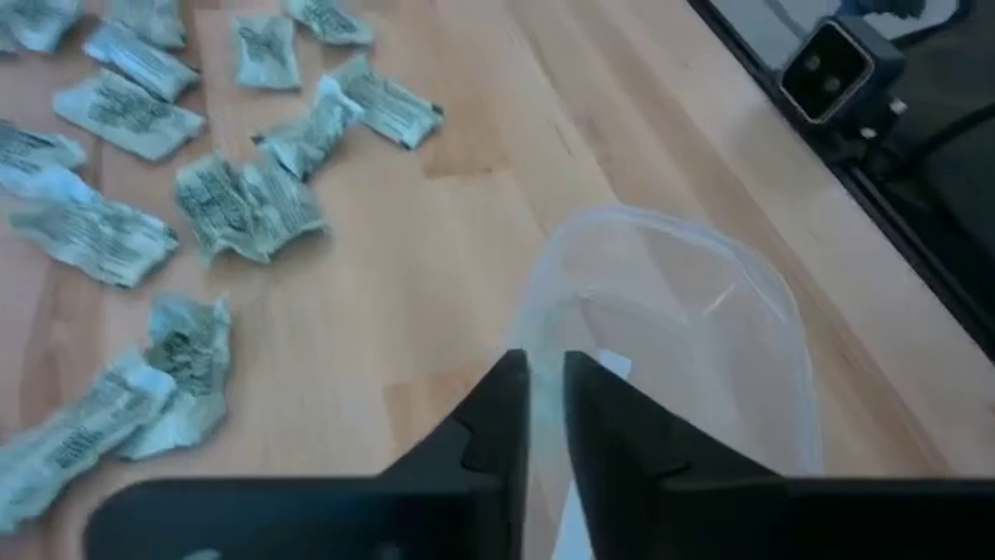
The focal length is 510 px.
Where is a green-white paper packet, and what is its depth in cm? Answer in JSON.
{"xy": [104, 106], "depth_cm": 22.0}
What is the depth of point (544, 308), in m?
0.211
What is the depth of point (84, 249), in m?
0.186
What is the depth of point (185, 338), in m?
0.173
